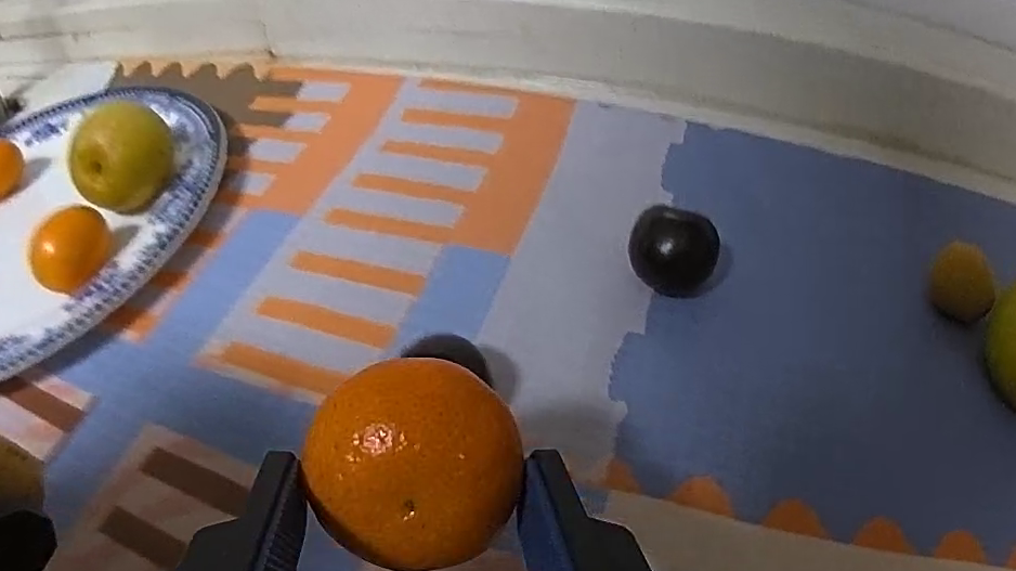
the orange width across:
39 millimetres
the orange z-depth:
107 millimetres
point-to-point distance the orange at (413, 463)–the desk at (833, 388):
147 millimetres
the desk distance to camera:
176 millimetres
